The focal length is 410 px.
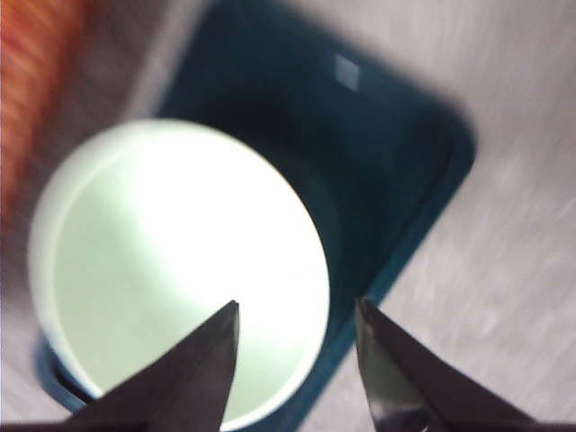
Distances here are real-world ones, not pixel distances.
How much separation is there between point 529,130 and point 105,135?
232mm

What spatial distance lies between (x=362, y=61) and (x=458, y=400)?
17.7 cm

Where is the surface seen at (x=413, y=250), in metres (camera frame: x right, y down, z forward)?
(0.064, 0.019, 0.220)

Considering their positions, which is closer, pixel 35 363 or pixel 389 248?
pixel 389 248

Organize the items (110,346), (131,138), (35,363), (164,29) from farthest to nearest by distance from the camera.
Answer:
(35,363) → (164,29) → (110,346) → (131,138)

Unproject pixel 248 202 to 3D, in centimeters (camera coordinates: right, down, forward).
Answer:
(-2.5, -0.6, 21.4)

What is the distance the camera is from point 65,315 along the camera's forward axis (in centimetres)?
18.6

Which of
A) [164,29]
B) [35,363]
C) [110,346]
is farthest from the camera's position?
[35,363]

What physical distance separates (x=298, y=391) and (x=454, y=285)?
0.107m

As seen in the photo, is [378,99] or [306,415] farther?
[306,415]

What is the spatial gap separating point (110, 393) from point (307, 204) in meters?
0.161

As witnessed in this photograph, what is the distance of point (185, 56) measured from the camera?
225mm

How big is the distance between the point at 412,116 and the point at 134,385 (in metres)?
0.182

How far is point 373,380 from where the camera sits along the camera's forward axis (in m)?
0.101

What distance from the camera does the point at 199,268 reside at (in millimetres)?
229

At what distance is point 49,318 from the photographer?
0.181 m

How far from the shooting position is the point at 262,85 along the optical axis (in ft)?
0.727

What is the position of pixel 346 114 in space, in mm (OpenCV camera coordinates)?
(27, -53, 217)

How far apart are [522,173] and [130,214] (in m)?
0.201

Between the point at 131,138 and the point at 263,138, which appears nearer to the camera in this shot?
the point at 131,138

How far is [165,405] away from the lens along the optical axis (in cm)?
7.1

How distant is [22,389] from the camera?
0.265 m

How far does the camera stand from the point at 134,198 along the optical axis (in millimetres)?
201
